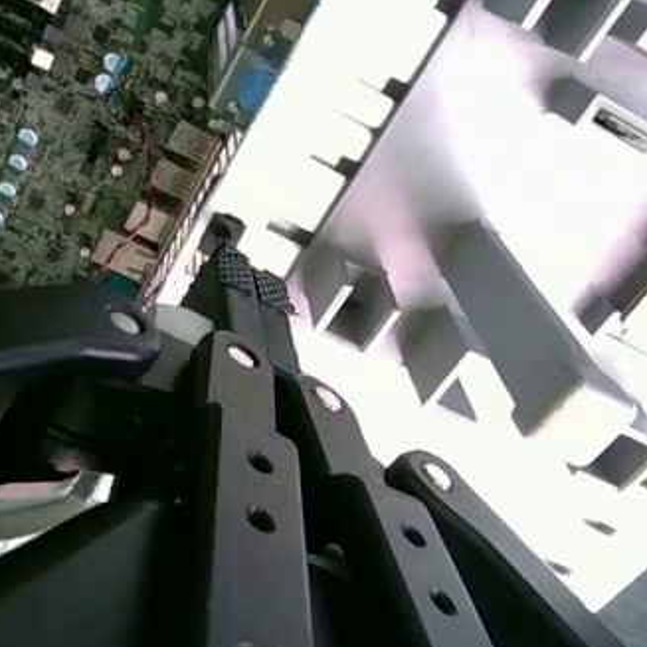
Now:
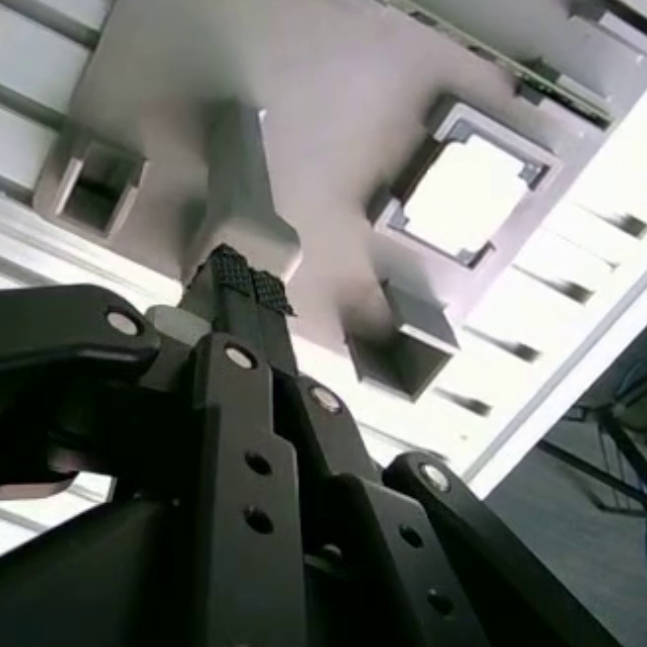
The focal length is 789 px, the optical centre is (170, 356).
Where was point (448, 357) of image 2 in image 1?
out of view
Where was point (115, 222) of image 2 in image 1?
[374, 338]
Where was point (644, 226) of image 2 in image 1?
out of view
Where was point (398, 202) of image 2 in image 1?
[619, 314]
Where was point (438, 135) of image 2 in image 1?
out of view
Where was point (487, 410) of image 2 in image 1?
out of view
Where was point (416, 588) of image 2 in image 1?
on the gripper
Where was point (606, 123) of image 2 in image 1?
out of view
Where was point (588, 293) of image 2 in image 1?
out of view
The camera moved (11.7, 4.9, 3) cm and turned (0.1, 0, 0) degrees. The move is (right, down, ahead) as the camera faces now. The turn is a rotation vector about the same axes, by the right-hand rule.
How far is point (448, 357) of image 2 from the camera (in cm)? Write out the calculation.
Same point in image 1: out of view, so can't triangulate
Depth ≈ 36.1 cm
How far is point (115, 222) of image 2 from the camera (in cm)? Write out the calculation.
Same point in image 1: (374, 338)
Lens distortion: small
With the camera's turn undone = (374, 338) rotated by (-0.1, 0, 0) degrees = (374, 339)
Disparity in x = 374 - 115 = 259 px
Pixels from centre = 374 - 170 = 204 px
Depth = (focal length * move right - pixels from centre * move ahead) / disparity = (789 * 11.7 - 204 * 3) / 259 = (9231.3 - 612) / 259 = 8619.3 / 259 = 33.3 cm
